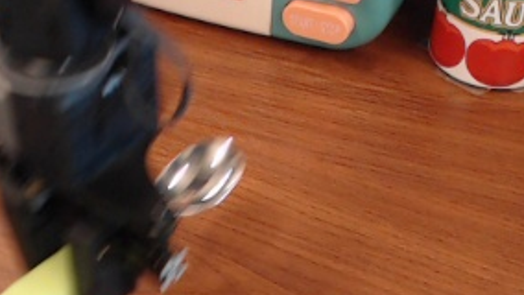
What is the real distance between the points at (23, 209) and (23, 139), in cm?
3.3
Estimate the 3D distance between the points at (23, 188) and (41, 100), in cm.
5.3
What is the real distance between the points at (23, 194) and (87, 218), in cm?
2.8
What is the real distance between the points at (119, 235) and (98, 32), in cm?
7.1
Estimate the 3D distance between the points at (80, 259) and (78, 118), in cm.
5.7
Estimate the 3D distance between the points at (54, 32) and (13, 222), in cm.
9.9
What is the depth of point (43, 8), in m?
0.338
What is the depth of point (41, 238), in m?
0.426
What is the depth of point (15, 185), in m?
0.407
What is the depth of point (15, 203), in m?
0.411
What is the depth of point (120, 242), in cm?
39.5
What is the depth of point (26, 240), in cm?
42.4
